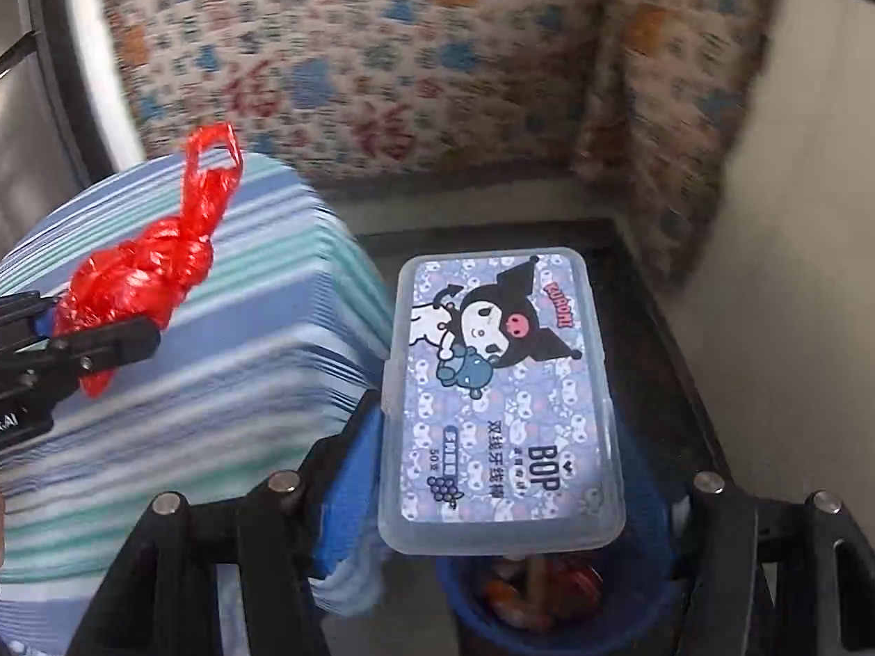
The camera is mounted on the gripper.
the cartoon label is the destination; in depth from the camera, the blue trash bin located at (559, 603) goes closer
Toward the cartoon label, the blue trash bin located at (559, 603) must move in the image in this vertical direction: up.
